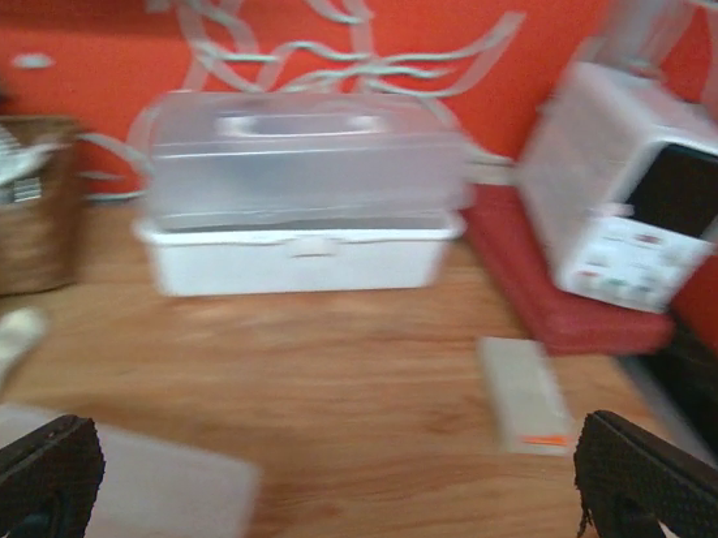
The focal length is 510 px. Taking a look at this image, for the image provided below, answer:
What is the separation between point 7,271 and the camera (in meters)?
0.372

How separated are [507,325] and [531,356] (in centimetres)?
5.7

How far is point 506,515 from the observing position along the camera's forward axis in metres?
0.326

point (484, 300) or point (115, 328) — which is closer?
point (115, 328)

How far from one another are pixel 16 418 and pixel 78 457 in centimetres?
21.4

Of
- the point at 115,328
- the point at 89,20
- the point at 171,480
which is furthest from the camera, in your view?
the point at 89,20

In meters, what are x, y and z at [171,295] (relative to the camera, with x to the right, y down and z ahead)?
(-0.163, 0.023, 0.431)

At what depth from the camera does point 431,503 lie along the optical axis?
32.4 centimetres

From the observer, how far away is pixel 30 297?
0.404 meters

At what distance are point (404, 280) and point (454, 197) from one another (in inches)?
3.62

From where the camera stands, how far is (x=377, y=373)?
401 millimetres

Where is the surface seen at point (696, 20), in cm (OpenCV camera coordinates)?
(30.9, -22.8, 47.2)

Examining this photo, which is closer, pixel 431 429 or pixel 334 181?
pixel 431 429

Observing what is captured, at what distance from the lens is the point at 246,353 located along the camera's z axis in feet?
1.299

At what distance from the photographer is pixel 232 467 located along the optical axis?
246 mm

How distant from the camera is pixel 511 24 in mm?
526

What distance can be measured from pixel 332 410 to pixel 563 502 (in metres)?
0.164

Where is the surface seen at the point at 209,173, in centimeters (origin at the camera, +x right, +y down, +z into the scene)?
(-11.1, -7.0, 36.8)

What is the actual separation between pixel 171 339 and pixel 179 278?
0.051 meters

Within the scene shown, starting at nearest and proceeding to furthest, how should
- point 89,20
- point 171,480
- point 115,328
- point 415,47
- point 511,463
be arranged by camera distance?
1. point 171,480
2. point 511,463
3. point 115,328
4. point 89,20
5. point 415,47

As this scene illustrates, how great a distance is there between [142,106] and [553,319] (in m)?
0.443

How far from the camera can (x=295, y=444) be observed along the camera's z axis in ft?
1.121

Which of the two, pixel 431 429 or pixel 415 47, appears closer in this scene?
pixel 431 429
